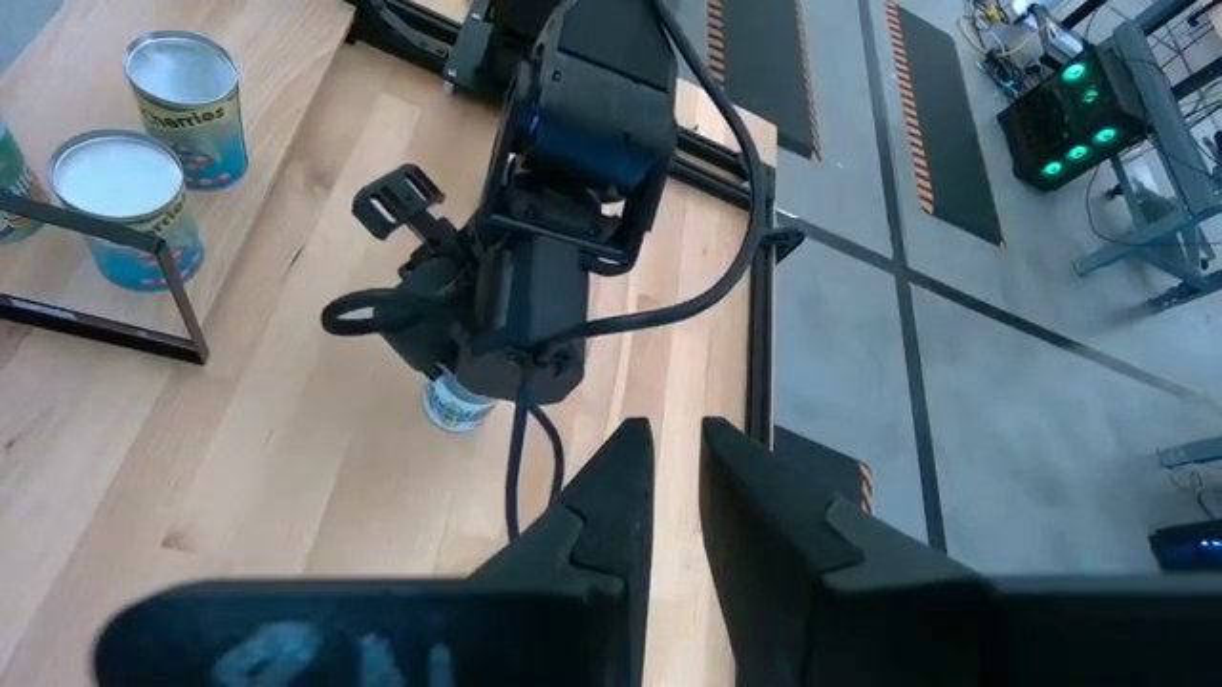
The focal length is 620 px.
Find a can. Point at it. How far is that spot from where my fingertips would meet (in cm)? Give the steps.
Where the fingertips would meet: at (670, 443), depth ≈ 10.9 cm
Can: at (180, 67), depth ≈ 43.3 cm
Forward = object depth - fingertip depth = 43.3 - 10.9 = 32.4 cm
Right of the fingertips ≈ -31.5 cm
Down from the fingertips ≈ -21.0 cm
Distance = √(forward² + right² + down²) = √(32.4² + (-31.5)² + (-21.0)²) = 49.8 cm
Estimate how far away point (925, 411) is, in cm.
210.5
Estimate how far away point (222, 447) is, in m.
0.471
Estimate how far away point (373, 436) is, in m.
0.519
